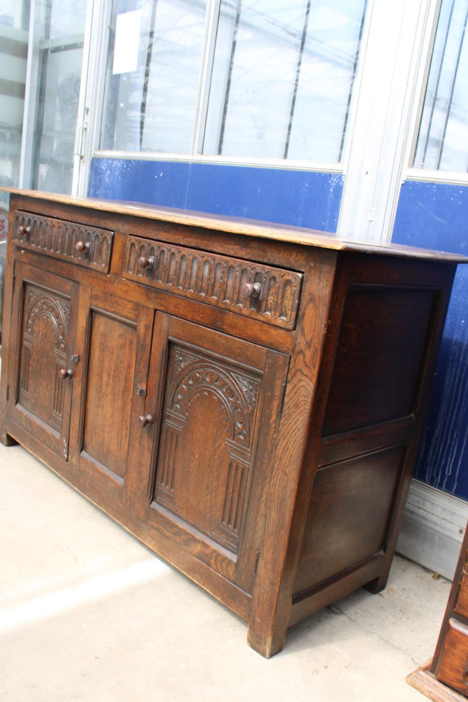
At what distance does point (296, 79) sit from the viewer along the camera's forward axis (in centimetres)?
269

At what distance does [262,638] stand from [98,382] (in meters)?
0.96

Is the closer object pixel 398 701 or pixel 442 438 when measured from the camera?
pixel 398 701

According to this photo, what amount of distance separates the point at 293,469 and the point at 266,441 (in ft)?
0.35

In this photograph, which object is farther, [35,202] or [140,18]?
[140,18]

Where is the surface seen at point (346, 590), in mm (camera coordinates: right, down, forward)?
(326, 692, 1754)

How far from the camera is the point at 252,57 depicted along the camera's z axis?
288 cm

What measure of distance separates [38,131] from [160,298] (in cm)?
330

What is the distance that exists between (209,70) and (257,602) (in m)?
2.48

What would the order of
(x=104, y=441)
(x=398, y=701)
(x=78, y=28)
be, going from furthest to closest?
(x=78, y=28)
(x=104, y=441)
(x=398, y=701)

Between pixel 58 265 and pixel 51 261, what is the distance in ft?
0.18

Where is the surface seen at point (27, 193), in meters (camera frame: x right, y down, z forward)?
(-0.76, -0.58, 2.24)

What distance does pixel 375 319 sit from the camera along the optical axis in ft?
4.91

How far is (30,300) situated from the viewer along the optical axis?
2343mm

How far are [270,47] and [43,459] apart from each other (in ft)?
6.77

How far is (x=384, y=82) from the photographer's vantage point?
211 centimetres

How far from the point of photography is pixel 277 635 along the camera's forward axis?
5.01 ft

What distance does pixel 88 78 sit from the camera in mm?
3664

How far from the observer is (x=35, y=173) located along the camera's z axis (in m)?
4.55

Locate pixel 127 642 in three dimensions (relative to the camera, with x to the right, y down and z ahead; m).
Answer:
(-0.27, 0.74, 1.53)

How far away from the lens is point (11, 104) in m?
4.52

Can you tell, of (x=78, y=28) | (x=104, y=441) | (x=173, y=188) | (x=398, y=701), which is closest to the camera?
(x=398, y=701)

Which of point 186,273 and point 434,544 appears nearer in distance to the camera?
point 186,273
